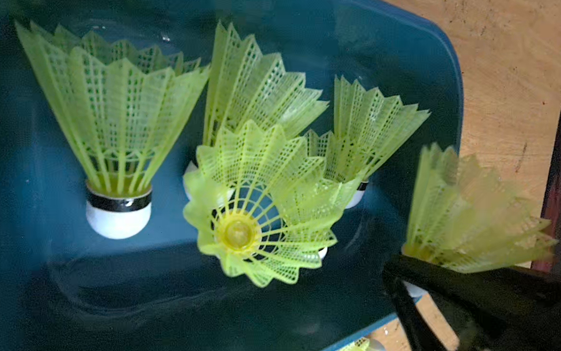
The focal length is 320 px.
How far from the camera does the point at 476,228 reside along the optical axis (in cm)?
16.0

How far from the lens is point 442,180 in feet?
0.562

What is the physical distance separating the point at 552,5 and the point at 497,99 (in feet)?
0.579

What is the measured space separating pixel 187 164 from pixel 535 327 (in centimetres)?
16.7

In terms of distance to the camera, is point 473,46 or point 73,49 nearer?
point 73,49

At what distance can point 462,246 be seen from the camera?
16.3cm

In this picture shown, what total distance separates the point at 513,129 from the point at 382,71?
323 millimetres

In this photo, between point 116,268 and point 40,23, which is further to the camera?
point 116,268

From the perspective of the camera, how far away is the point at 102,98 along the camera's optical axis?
0.115 metres

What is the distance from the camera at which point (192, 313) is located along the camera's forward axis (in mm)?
184

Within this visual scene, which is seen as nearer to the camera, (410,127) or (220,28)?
(220,28)

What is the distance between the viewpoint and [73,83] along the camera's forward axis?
0.112 metres

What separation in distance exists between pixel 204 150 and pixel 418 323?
0.131 meters

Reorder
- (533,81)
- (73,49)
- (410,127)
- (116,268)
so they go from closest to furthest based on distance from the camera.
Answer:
(73,49)
(116,268)
(410,127)
(533,81)

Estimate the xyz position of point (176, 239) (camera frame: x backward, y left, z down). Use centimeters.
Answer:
(-17.8, 5.8, 3.4)

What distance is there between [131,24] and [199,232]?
93 millimetres

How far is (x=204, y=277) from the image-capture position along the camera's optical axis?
190 millimetres

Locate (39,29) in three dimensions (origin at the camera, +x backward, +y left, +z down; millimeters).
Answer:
(-112, 82, -46)

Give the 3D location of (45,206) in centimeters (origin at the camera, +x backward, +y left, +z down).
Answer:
(-14.2, 10.3, 1.3)

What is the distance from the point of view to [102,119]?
117 mm

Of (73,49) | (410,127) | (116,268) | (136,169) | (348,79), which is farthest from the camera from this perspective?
(348,79)

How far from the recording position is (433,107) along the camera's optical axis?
208 mm
